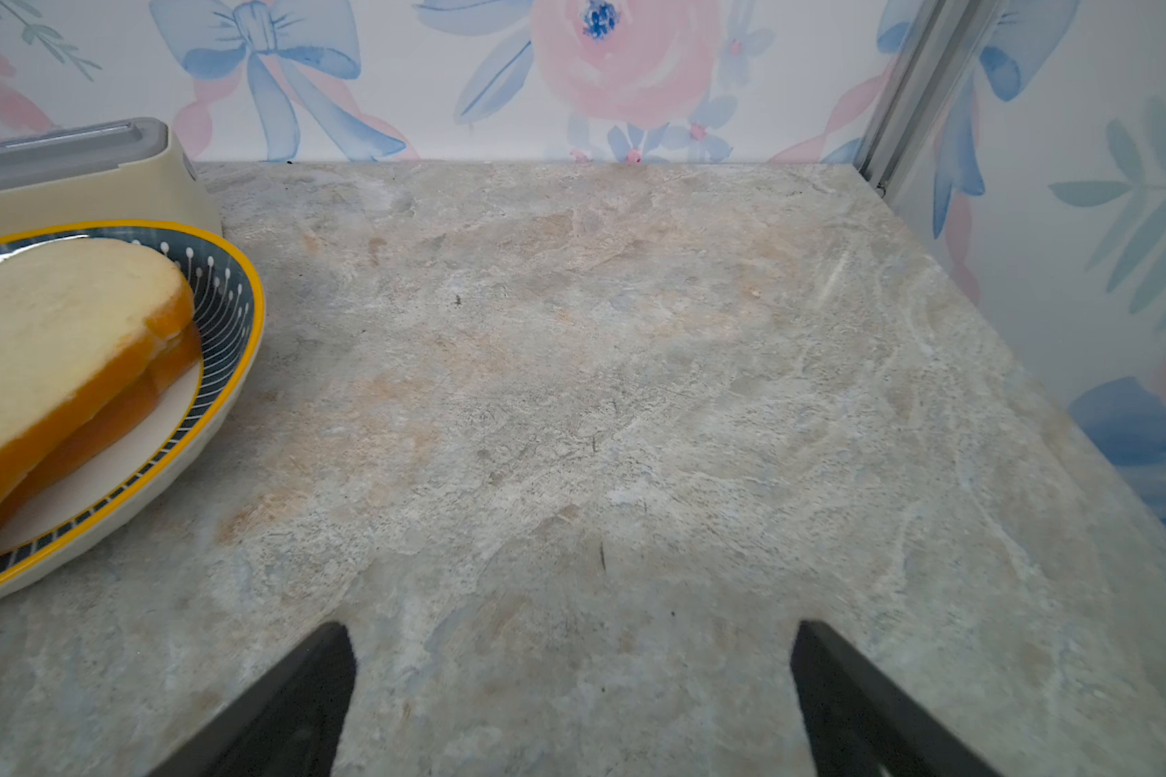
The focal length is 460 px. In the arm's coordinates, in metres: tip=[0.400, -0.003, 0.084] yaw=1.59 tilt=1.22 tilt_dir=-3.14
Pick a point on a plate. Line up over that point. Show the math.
Plate: at (90, 522)
Where the gripper would land: (577, 721)
Offset right in the picture: about -0.155 m
Offset up in the picture: about 0.041 m
Picture right, in the arm's axes = (cos(yaw), sin(yaw)) = (cos(1.59), sin(1.59)) = (-0.019, 1.000)
Picture up, in the arm's axes = (-sin(yaw), cos(yaw)) = (-1.000, -0.019)
Move = offset right * picture right + offset up * picture up = -0.155 * (-0.019, 1.000) + 0.041 * (-1.000, -0.019) = (-0.038, -0.156) m
New position = tip + move = (0.400, -0.003) + (-0.038, -0.156) = (0.362, -0.159) m
Distance to move = sqrt((-0.038)^2 + (-0.156)^2) = 0.161 m
Lined up before moving (within 0.02 m)? 0.161 >= 0.02, so no
